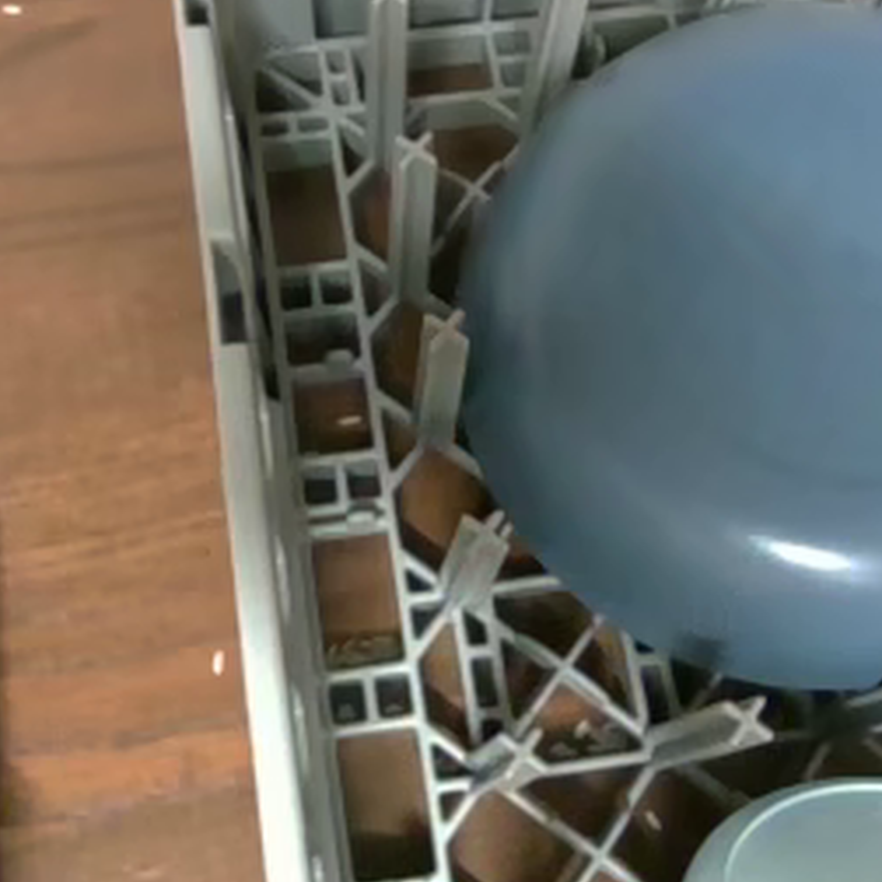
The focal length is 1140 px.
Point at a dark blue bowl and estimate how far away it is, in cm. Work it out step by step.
Pixel: (827, 288)
Edges: (826, 8), (826, 687)
Span in pixels = 687 - 8 = 679 px
Physical span ≈ 18.2 cm
Distance from the camera = focal length · physical span / span in pixels = 1140 · 18.2 / 679 = 30.6 cm
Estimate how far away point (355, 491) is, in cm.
35.9
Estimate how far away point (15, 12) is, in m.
0.42
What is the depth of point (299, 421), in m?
0.37
